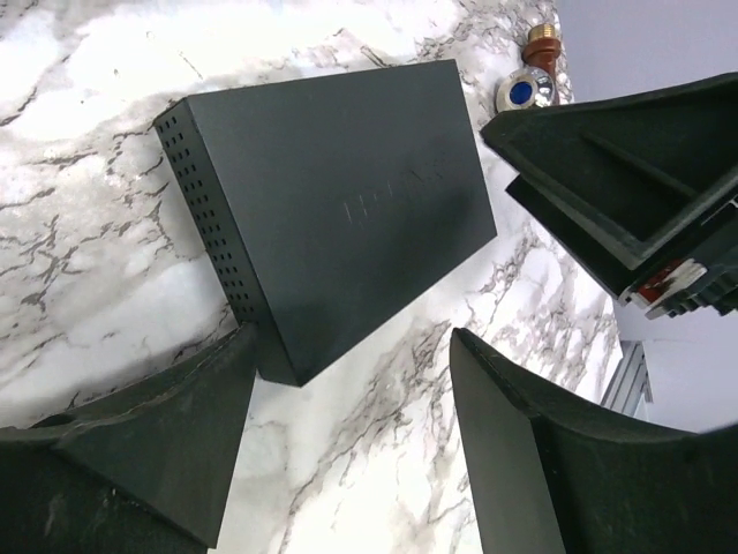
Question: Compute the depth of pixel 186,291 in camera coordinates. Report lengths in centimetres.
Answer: Approx. 15.3 cm

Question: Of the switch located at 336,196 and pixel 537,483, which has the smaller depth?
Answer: Pixel 537,483

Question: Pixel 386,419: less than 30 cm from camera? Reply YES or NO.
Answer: YES

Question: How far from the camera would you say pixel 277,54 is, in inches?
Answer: Approx. 7.2 in

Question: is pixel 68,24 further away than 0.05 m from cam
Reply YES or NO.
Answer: YES

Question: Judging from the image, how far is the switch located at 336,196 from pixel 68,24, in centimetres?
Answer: Approx. 9.5 cm

